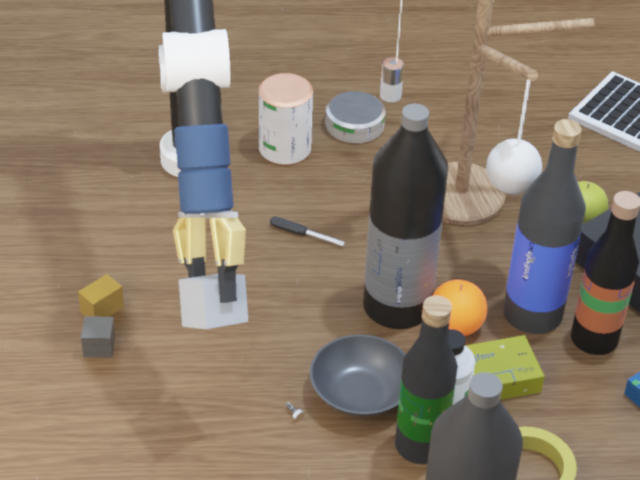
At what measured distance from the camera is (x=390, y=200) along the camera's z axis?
5.405 feet

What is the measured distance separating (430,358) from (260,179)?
1.777 ft

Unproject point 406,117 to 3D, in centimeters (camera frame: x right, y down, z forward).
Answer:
(9.7, -13.7, 159.8)

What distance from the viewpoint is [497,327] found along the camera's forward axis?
179.5 centimetres

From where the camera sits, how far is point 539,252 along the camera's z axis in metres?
1.694

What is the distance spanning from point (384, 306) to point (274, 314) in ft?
0.464

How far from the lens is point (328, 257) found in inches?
73.92

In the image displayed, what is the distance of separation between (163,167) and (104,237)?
0.154 meters

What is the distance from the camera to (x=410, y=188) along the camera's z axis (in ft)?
5.338

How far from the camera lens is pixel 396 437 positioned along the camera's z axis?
1643 mm

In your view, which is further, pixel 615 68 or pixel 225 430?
pixel 615 68

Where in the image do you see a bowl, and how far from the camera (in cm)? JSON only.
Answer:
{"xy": [358, 375], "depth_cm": 172.6}

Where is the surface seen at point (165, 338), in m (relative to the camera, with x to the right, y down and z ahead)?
(-0.191, 0.122, 1.766)

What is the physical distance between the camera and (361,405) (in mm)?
1692

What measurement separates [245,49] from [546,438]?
0.854 m

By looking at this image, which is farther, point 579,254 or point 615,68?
point 615,68

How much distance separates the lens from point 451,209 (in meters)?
1.931

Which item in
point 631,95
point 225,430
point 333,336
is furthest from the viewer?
point 631,95

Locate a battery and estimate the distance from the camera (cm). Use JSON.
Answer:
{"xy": [391, 79], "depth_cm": 172.8}
